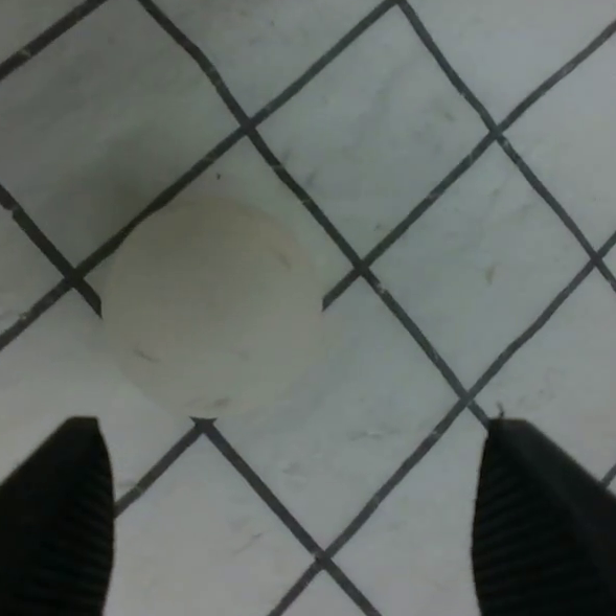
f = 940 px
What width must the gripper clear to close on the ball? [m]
0.037 m

